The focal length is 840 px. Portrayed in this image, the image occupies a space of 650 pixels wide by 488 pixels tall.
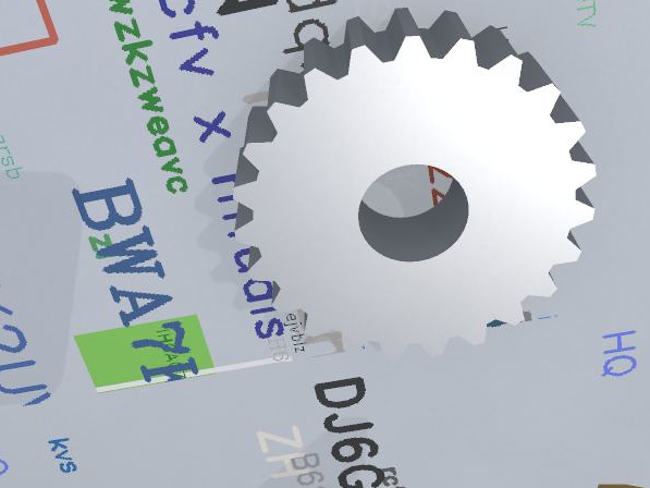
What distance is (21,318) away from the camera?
13.5cm

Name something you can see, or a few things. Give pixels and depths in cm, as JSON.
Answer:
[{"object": "gear", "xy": [392, 124], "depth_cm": 10.6}, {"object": "book", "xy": [145, 326], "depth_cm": 13.6}]

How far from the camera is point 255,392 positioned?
144 mm

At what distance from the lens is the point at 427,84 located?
0.340 feet

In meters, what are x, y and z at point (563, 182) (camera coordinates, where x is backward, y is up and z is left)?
(-0.111, 0.008, -0.031)

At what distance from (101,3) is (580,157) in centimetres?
6.6

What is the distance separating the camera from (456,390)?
0.474 ft

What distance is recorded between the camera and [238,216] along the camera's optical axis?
0.382ft

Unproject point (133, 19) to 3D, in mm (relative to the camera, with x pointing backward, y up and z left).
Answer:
(-112, 30, 25)

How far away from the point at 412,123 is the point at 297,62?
0.020m

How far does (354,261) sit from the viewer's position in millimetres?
116

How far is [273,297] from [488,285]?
1.19 inches

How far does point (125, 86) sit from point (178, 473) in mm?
73

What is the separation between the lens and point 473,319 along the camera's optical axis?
121mm

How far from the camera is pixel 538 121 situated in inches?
4.19
